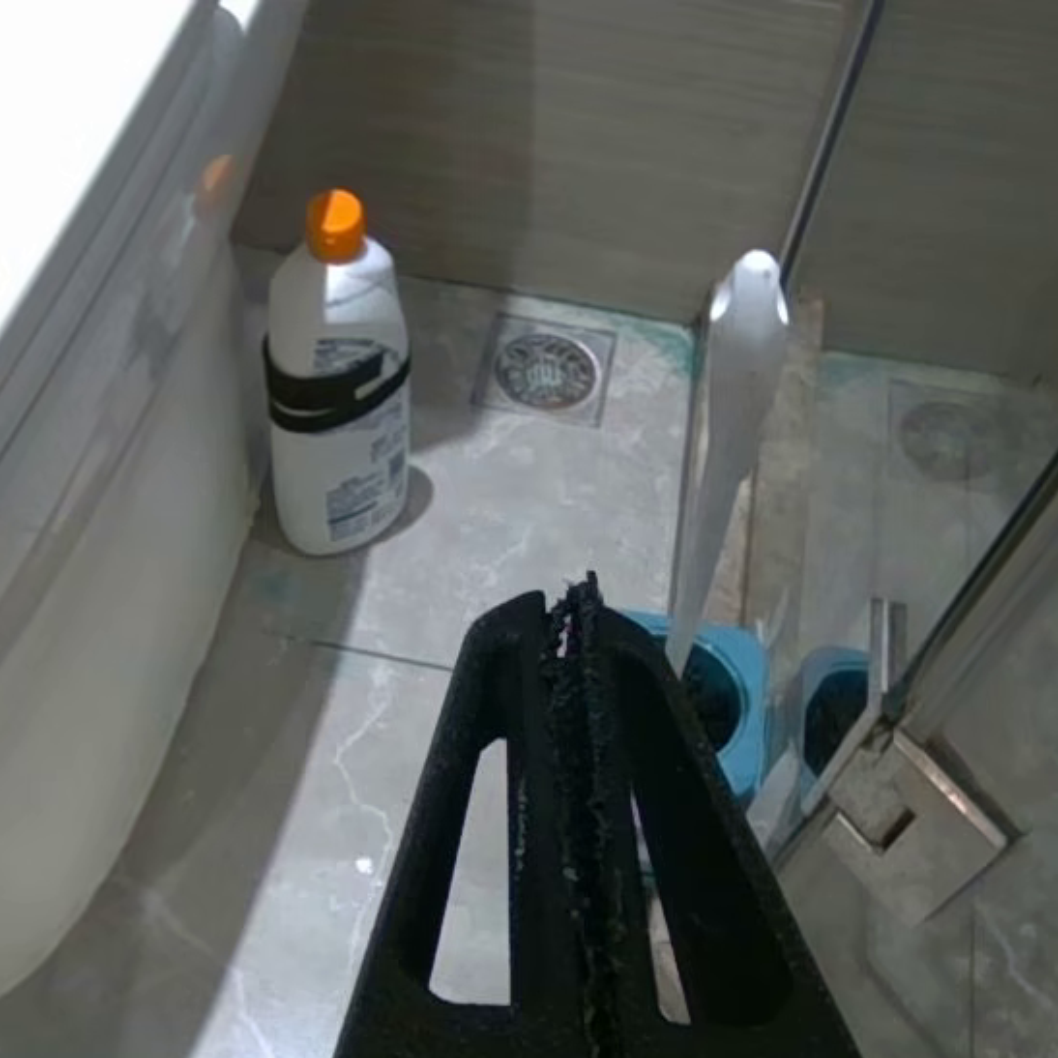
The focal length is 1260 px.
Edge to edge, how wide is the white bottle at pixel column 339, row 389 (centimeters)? 8.5
